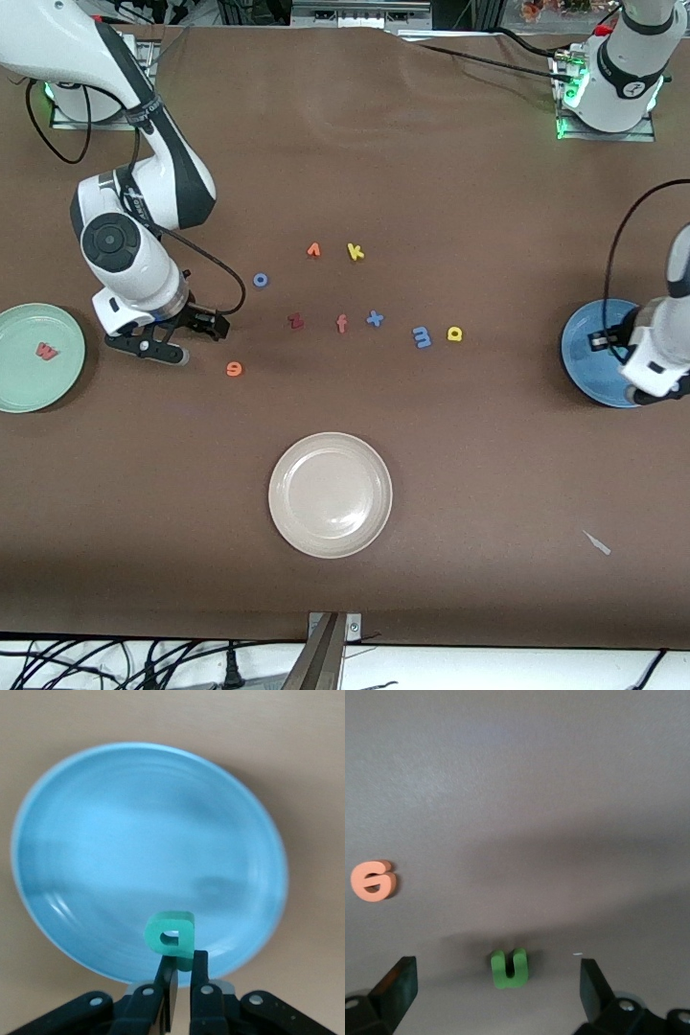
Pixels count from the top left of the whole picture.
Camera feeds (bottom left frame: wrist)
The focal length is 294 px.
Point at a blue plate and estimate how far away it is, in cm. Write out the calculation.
Location: (72, 808)
Edges: (13, 871), (284, 852)
Size in pixels = √((284 - 13)² + (871 - 852)²) = 272 px
True size ≈ 19.5 cm
Depth = focal length × true size / size in pixels = 294 × 19.5 / 272 = 21.1 cm
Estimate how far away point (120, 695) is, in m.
0.19
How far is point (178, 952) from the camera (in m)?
0.15
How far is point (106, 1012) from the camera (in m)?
0.11
